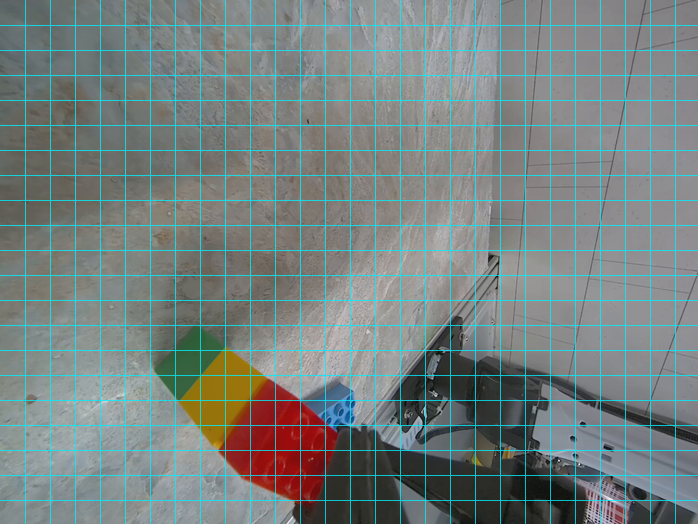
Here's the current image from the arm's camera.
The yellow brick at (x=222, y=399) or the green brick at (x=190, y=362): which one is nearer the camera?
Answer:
Should be the yellow brick.
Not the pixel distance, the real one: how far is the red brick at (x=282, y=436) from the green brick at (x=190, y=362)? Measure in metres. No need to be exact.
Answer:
Straight line: 0.07 meters.
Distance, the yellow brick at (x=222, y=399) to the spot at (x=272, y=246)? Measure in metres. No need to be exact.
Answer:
It's about 0.10 meters.
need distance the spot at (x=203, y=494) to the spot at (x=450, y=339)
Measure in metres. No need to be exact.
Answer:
About 0.39 meters apart.
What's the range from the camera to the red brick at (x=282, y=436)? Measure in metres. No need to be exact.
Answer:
The camera is 0.12 meters from the red brick at (x=282, y=436).
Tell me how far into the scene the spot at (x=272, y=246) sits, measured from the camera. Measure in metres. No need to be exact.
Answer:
Somewhere near 0.21 meters.
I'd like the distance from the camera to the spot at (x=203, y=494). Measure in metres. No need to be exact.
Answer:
The camera is 0.20 meters from the spot at (x=203, y=494).
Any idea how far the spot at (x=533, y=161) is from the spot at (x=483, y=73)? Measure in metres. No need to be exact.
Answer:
Roughly 0.20 meters in a straight line.
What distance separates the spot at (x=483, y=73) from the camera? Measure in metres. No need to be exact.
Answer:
Its depth is about 0.43 meters.
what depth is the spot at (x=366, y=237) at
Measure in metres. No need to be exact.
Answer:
Approximately 0.29 meters.
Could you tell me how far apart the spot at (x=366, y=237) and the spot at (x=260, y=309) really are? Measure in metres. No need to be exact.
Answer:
My estimate is 0.12 meters.
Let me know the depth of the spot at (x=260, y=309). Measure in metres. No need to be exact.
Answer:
The spot at (x=260, y=309) sits about 0.21 meters away.
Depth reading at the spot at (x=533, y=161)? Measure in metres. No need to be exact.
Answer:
Somewhere near 0.54 meters.
